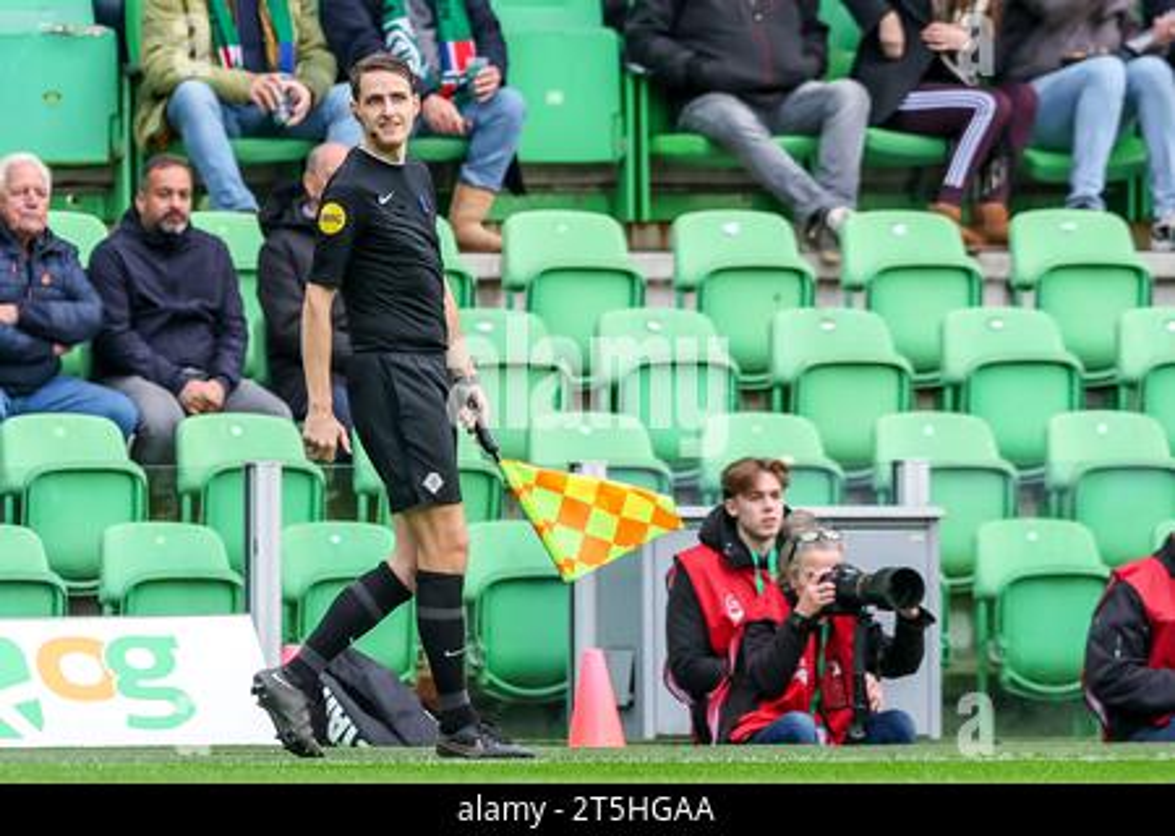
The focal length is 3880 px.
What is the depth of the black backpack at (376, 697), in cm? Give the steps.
Opposite edges: (315, 717), (434, 717)
True span ≈ 35.0 cm
Span in the image = 434 - 315 = 119 px
Depth = focal length * true span / span in the image = 3880 * 35.0 / 119 = 1141.2 cm
